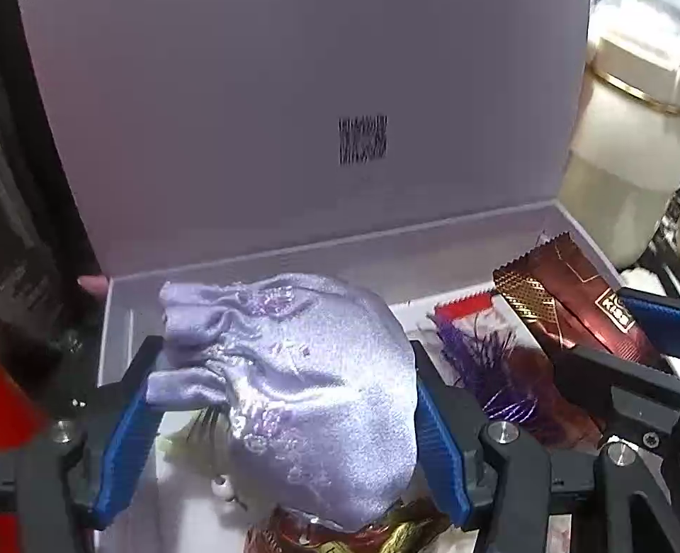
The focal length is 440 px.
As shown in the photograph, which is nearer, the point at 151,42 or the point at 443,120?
the point at 151,42

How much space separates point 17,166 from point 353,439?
0.157m

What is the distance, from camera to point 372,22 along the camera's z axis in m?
0.127

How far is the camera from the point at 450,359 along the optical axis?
199 millimetres

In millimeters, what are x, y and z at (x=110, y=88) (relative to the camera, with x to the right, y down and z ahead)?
(-73, -60, 117)

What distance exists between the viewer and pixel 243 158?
0.148 m

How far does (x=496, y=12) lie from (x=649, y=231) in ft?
0.576

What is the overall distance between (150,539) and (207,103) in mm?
162

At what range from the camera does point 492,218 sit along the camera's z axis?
7.85 inches

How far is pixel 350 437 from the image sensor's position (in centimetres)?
8.3

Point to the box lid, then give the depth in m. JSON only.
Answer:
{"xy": [281, 1], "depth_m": 0.116}

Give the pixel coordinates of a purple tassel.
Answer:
(486, 370)

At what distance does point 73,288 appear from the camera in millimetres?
187

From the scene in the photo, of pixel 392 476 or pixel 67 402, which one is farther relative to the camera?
pixel 67 402

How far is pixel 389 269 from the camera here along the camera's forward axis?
0.203 metres

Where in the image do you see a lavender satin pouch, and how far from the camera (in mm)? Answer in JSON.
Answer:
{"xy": [302, 384], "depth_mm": 83}

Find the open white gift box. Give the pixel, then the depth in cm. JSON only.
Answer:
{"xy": [125, 313], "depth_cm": 16.4}

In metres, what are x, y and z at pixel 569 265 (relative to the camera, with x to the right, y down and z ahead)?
(0.076, -0.002, 0.130)

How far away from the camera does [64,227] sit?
6.63 inches

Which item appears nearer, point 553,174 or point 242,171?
point 242,171

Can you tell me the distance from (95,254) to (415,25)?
0.151m
